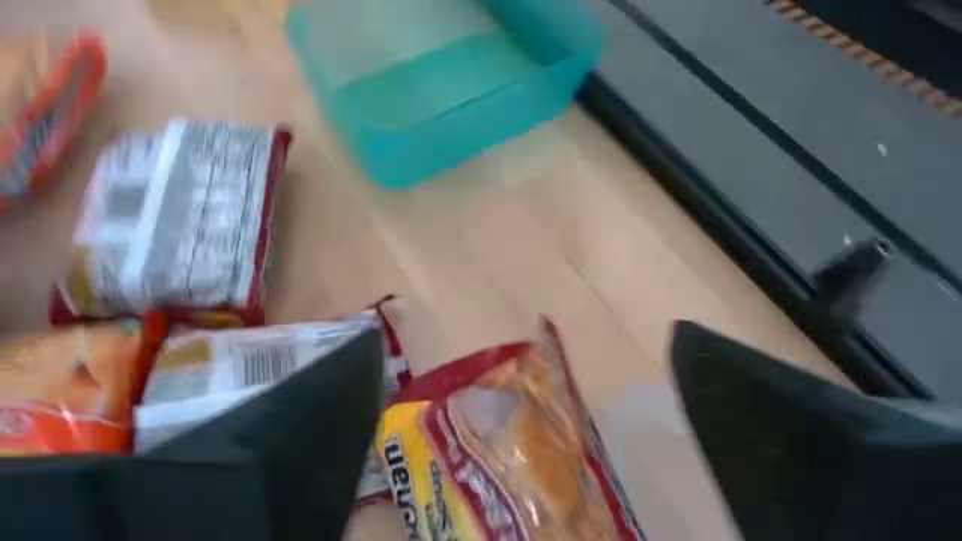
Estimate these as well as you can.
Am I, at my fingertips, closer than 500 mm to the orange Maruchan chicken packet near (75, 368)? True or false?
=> true
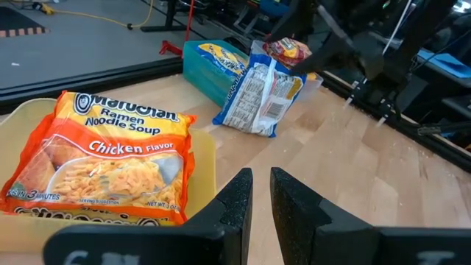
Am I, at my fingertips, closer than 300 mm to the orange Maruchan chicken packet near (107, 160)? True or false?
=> true
